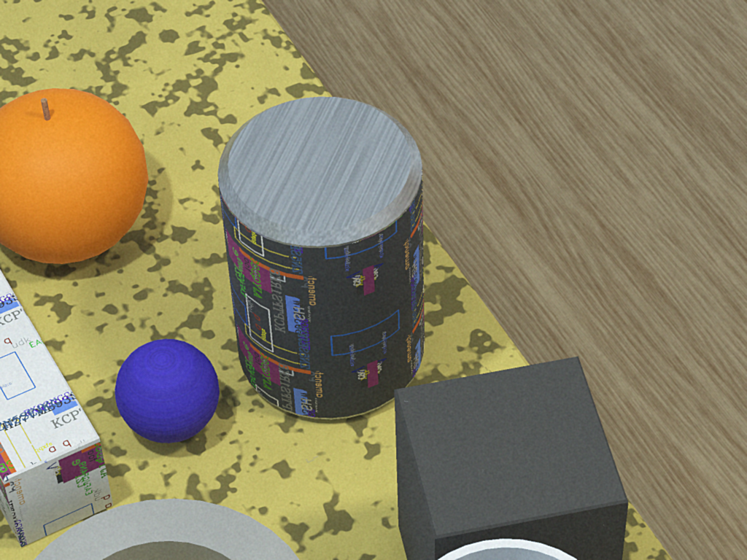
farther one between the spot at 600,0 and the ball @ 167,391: spot at 600,0
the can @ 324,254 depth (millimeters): 771
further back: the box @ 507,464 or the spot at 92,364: spot at 92,364
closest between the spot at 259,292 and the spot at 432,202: spot at 259,292
